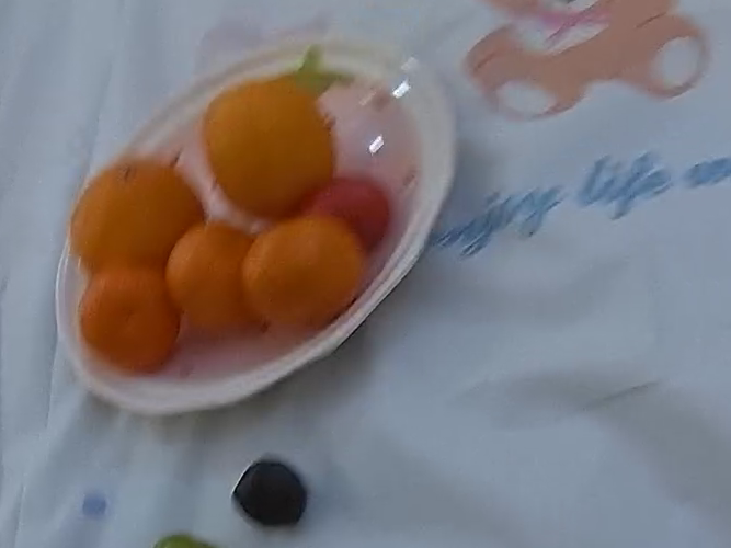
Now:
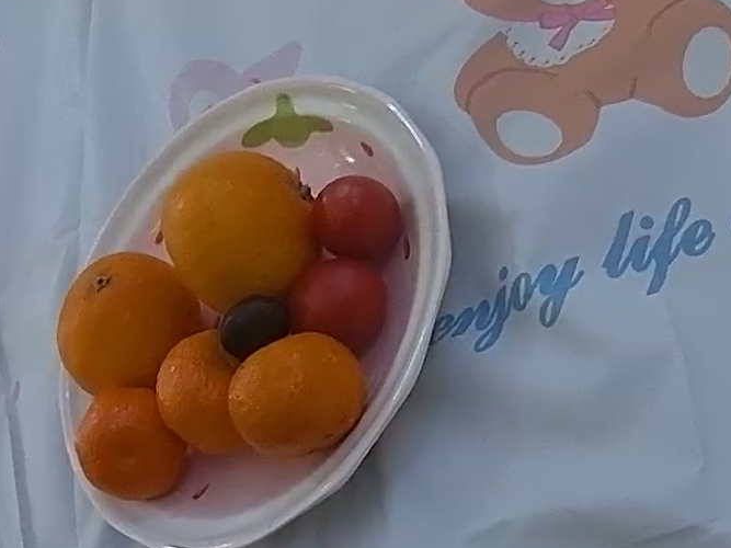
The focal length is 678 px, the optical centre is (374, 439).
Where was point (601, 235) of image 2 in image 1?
[579, 173]
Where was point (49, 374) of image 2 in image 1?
[47, 264]
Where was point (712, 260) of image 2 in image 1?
[669, 199]
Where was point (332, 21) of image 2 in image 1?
[362, 1]
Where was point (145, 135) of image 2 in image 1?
[170, 76]
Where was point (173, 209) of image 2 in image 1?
[213, 113]
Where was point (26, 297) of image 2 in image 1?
[28, 204]
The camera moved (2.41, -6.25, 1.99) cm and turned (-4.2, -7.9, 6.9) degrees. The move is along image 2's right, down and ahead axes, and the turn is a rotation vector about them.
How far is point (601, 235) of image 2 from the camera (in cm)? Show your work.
Same point in image 1: (579, 173)
Lens distortion: too large to triangulate
Depth by eye ≈ 18.5 cm
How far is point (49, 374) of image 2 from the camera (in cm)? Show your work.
Same point in image 1: (47, 264)
Lens distortion: too large to triangulate
Depth by eye ≈ 32.0 cm
